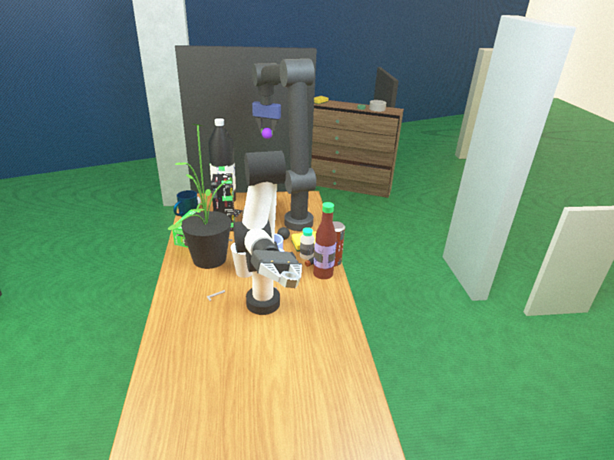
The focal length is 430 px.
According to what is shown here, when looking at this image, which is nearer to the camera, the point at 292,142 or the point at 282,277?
the point at 282,277

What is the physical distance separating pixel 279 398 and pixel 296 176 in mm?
719

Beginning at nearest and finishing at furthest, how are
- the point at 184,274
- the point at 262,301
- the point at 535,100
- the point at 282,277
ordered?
the point at 282,277
the point at 262,301
the point at 184,274
the point at 535,100

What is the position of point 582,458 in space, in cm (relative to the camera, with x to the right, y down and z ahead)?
(100.2, 82.9, 157.8)

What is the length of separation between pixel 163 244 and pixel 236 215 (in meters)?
1.255

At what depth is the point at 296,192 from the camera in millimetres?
1429

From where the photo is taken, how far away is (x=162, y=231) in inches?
109.38

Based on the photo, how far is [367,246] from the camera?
272.4cm

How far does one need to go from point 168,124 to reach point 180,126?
0.076 meters

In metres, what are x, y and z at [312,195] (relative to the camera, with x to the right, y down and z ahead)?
(0.023, -0.139, 1.735)

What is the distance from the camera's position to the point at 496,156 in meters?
2.032

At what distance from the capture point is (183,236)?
136.4cm

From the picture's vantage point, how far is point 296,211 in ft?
4.842

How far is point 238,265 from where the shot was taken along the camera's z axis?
1.237 m

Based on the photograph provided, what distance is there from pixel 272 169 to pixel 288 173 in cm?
53.6

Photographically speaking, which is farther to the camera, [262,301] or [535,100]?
[535,100]

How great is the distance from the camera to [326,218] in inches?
46.46

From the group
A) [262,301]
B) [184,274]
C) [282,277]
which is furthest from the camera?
[184,274]

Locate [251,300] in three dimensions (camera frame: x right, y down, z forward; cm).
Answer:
(-14.4, 18.2, 112.7)

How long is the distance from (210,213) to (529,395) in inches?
59.22

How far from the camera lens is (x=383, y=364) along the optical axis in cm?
191.5

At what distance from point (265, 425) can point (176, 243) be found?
714 mm

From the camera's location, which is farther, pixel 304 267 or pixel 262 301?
pixel 304 267
